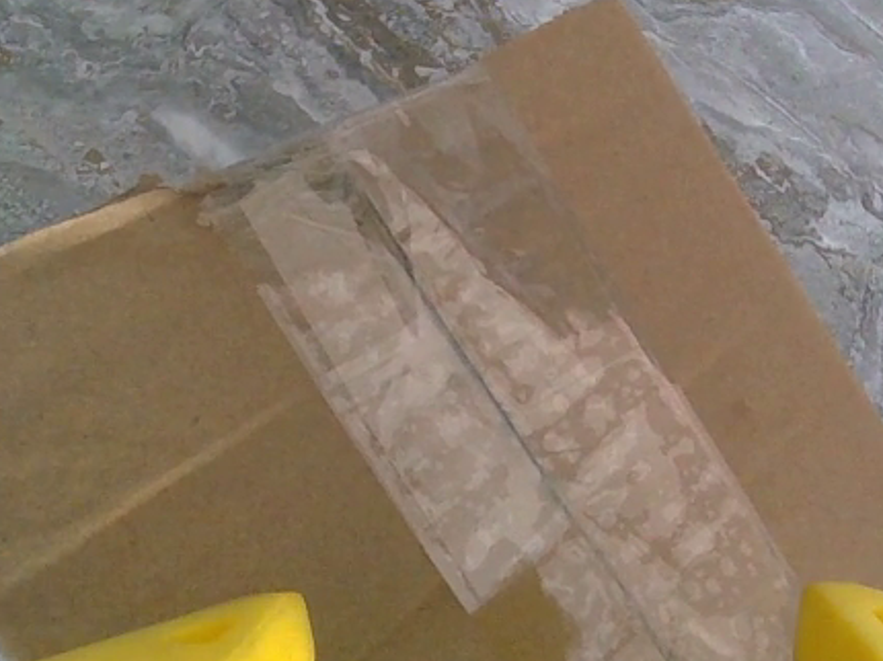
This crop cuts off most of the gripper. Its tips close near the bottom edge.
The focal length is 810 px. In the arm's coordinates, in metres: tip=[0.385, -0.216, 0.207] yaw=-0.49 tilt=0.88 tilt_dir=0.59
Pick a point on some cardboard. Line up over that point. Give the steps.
Cardboard: at (475, 372)
Spot straight below the gripper: (470, 621)
Gap right in the image ≈ -0.002 m
Gap up in the image ≈ 0.035 m
Image right, in the arm's axes = (cos(yaw), sin(yaw)) = (cos(-0.49), sin(-0.49)) = (0.882, -0.471)
Image up, in the arm's axes = (-sin(yaw), cos(yaw)) = (0.471, 0.882)
Move = gap right * image right + gap up * image up = -0.002 * (0.882, -0.471) + 0.035 * (0.471, 0.882) = (0.015, 0.032) m
Goal = tip + move = (0.385, -0.216) + (0.015, 0.032) = (0.400, -0.184) m
Length of the move = sqrt(0.015^2 + 0.032^2) = 0.035 m
Lined up before moving (within 0.02 m)? 0.035 >= 0.02, so no
